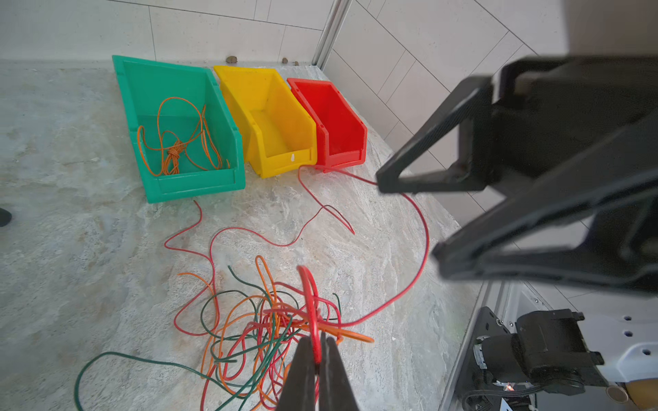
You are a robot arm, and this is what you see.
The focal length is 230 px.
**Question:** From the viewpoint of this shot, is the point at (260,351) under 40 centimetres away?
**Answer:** Yes.

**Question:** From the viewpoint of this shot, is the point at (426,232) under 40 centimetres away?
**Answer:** No.

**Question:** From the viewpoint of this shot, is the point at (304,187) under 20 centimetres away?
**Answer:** No.

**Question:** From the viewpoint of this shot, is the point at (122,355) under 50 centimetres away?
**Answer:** Yes.

